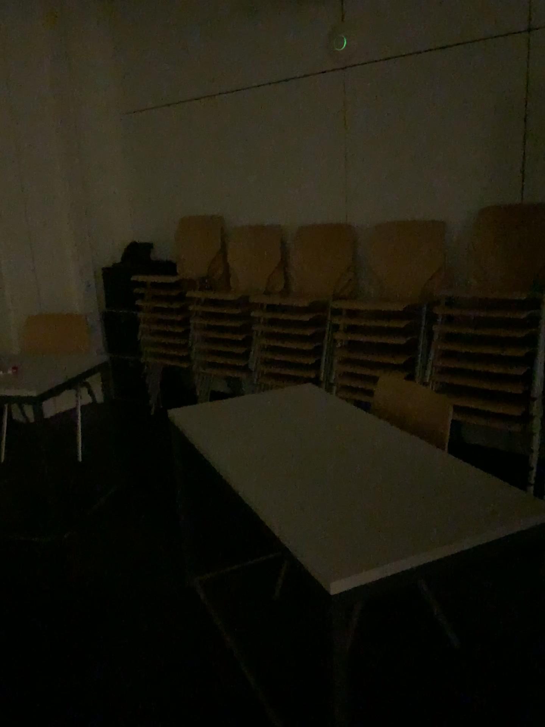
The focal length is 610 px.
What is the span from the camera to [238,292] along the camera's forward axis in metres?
3.85

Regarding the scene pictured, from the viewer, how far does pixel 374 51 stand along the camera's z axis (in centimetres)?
328

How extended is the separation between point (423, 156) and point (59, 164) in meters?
2.58

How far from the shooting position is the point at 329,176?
362 centimetres

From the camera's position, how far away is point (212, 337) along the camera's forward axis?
12.6 ft

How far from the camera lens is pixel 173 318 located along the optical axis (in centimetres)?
397

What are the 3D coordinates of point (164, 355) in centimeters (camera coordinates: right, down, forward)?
(-72, 0, 412)

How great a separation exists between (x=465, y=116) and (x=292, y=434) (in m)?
2.05

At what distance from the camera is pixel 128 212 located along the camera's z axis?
4734mm

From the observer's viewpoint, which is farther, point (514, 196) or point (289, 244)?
point (289, 244)

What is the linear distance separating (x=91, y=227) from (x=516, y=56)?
123 inches

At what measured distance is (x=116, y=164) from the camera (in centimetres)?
465

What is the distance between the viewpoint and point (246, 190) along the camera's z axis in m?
4.05

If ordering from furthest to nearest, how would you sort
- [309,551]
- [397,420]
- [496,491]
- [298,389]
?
[298,389] > [397,420] > [496,491] > [309,551]

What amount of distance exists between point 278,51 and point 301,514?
3151mm

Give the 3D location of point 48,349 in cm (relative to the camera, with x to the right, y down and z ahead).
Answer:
(-130, -4, 355)

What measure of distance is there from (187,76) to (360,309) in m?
2.22

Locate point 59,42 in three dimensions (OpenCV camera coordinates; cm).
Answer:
(-148, -219, 425)

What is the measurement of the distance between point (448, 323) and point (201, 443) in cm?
147

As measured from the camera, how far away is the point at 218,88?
4.02 metres

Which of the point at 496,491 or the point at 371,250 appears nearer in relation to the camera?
the point at 496,491

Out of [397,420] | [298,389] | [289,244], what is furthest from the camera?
[289,244]

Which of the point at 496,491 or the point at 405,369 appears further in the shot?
the point at 405,369
